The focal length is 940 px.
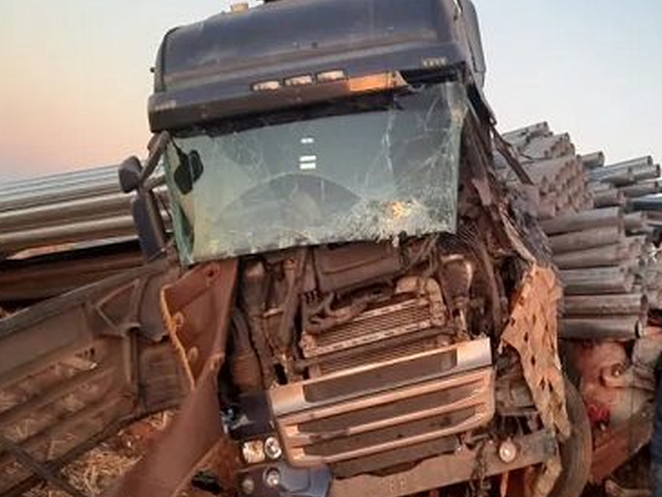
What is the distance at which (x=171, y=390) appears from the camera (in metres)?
5.40

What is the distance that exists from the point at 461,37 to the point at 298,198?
5.26ft

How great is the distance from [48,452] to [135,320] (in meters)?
0.83

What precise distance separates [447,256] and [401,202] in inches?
18.0

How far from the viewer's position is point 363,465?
5.66 m

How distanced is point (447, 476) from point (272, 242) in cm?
176

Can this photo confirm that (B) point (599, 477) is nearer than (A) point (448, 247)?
No

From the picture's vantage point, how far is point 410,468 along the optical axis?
18.5 feet

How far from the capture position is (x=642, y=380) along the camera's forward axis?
8.23m

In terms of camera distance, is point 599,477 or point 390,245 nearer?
point 390,245

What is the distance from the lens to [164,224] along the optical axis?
6.09 meters

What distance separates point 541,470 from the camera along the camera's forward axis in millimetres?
6354

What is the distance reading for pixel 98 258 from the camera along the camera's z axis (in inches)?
380

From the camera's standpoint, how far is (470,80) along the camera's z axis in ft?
19.2

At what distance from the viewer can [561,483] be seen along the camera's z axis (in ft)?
20.9

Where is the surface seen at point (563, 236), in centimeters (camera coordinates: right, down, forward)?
(221, -11, 885)

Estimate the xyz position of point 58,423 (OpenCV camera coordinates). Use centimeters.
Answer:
(-146, 94, 511)

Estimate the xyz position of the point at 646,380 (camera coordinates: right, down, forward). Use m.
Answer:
(2.81, 1.17, 8.24)

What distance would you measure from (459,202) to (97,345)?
2.29m

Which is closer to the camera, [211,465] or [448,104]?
[448,104]

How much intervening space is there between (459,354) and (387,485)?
0.95 m
